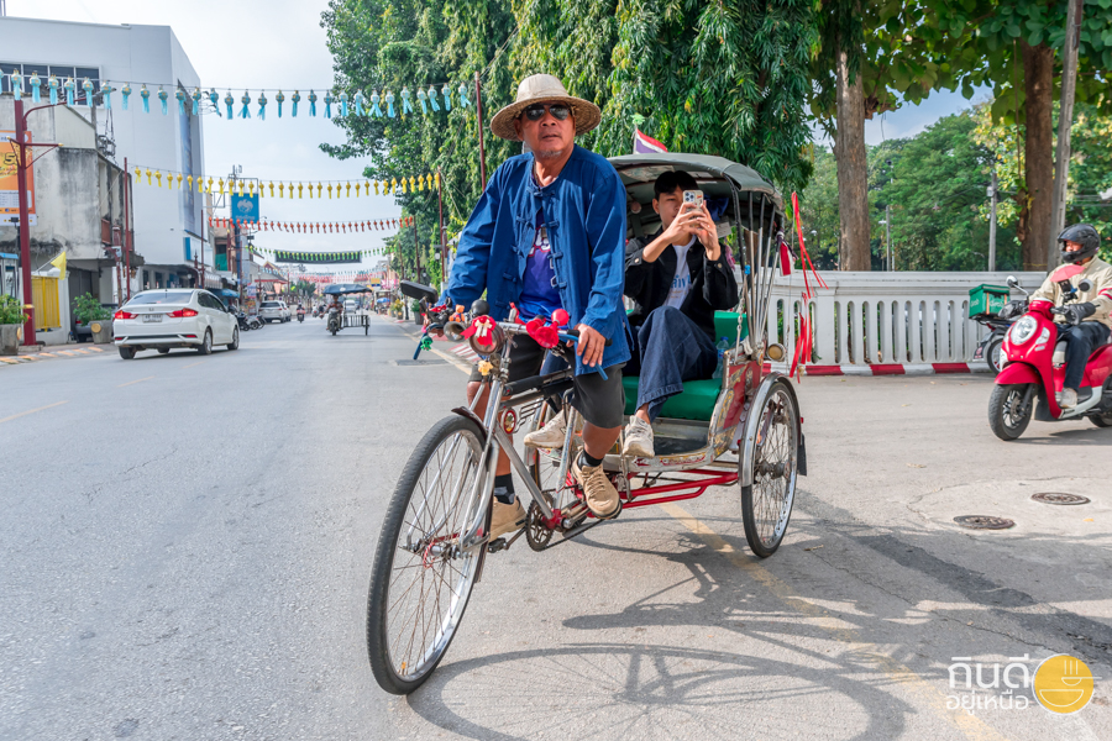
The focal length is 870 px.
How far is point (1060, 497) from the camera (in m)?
4.949
